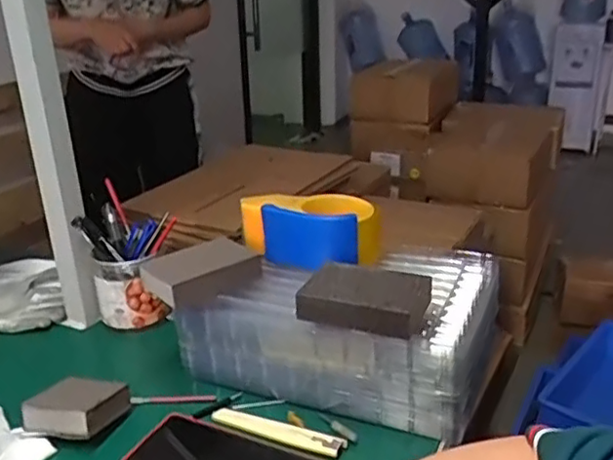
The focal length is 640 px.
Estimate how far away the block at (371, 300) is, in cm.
55.4
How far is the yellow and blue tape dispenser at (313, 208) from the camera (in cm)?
67.3
